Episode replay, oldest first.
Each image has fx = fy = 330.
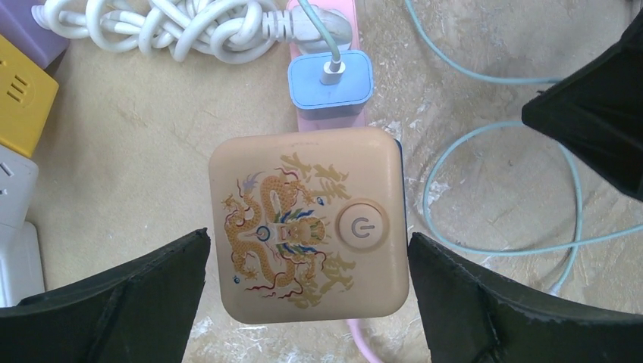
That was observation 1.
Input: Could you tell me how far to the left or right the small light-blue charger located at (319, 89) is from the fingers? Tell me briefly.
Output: About 0.4cm to the right.
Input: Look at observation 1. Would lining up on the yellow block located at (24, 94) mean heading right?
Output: no
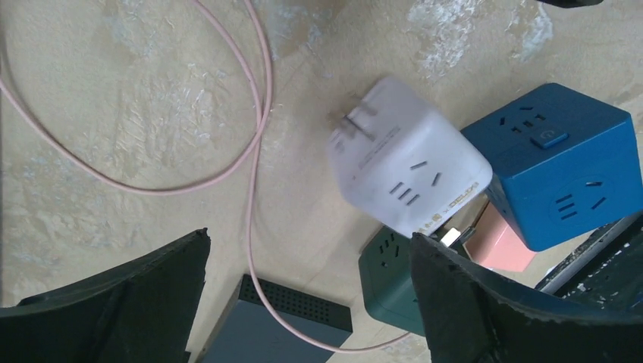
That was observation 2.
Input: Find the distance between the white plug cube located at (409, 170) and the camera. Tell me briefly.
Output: Roughly 14.6cm.
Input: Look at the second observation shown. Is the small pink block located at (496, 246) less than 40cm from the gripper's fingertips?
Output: yes
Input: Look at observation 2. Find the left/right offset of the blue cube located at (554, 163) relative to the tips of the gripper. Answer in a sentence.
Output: It's 11.2cm to the right.
